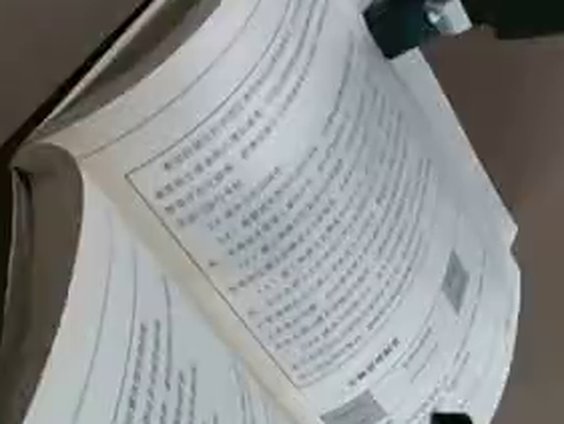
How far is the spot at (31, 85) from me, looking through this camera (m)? 0.238m
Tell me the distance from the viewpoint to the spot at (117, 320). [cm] 18.3cm
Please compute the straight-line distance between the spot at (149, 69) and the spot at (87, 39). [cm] 3.0cm
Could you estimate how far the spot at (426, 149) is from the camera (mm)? 336mm
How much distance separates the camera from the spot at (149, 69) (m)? 0.234m
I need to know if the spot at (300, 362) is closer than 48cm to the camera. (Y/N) Y
